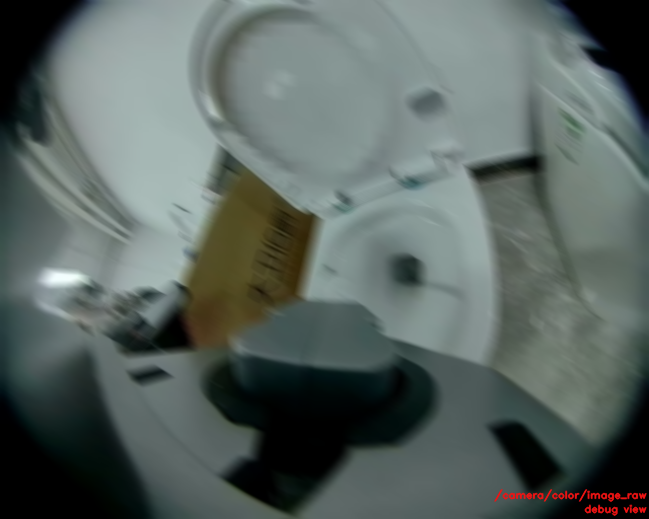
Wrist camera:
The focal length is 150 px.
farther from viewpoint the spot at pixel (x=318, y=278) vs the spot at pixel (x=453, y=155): The spot at pixel (x=318, y=278)
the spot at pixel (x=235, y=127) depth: 0.207 m
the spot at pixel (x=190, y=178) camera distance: 0.683 m
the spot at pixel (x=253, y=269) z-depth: 0.456 m
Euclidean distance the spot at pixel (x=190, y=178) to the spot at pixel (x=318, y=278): 1.003 m
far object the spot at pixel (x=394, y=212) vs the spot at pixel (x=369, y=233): The spot at pixel (x=369, y=233)
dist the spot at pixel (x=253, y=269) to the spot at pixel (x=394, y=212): 0.424 m
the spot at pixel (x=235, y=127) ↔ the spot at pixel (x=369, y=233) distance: 0.368 m
